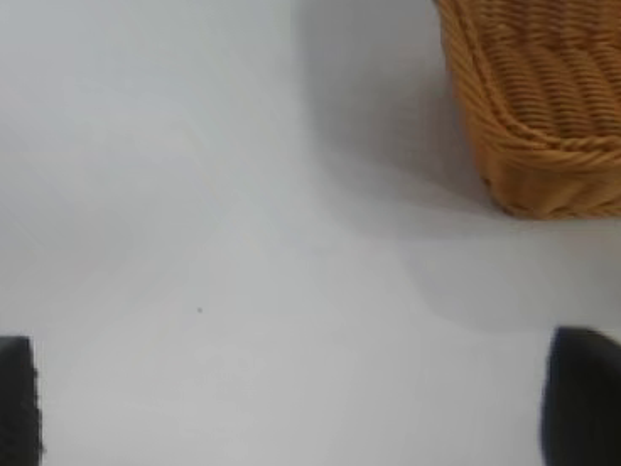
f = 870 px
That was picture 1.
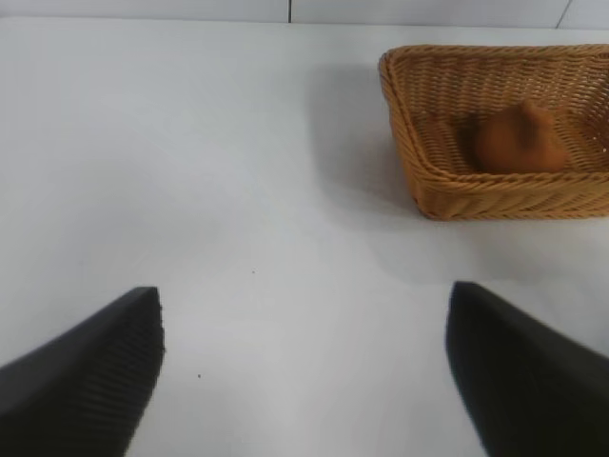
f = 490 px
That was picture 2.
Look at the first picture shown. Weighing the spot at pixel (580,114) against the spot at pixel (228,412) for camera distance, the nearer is the spot at pixel (228,412).
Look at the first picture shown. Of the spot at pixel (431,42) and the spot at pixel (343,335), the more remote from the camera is the spot at pixel (431,42).
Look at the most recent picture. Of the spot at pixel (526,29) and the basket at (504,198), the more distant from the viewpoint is the spot at pixel (526,29).
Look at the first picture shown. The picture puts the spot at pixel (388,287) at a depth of 37.3 cm.
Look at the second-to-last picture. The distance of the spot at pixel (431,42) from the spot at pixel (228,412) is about 26.5 cm.
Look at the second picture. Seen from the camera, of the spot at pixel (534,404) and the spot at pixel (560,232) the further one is the spot at pixel (560,232).
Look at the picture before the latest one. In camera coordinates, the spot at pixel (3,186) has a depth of 39.6 cm.
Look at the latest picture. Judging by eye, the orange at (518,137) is 41.7 cm from the camera.
